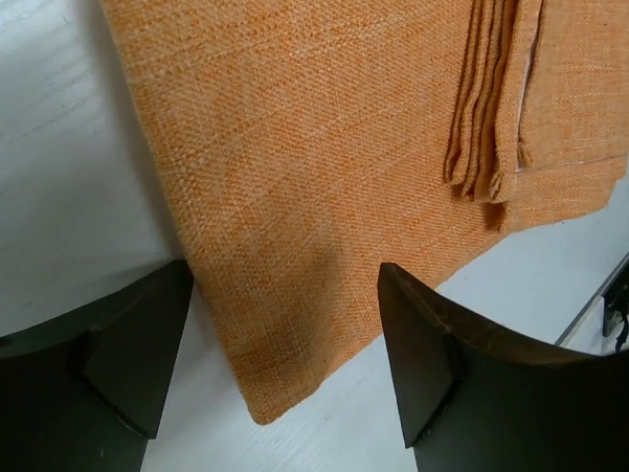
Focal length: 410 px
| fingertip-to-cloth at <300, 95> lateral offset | right by 6 mm |
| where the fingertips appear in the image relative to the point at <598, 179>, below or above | below |
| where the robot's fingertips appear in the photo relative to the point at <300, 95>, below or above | below |
